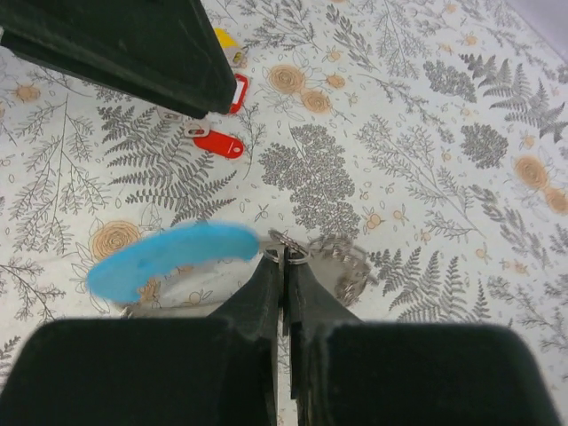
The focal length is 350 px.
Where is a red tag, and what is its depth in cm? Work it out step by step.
Position in the image: (219, 144)
Endpoints: (202, 137), (243, 152)
Apparent span = √((243 - 202)² + (152 - 137)²) = 44 px
Physical span ≈ 4.1 cm
Depth = focal length · physical span / apparent span = 350 · 4.1 / 44 = 32.6 cm
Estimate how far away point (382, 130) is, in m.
0.368
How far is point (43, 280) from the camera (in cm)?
26.4
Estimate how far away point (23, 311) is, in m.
0.255
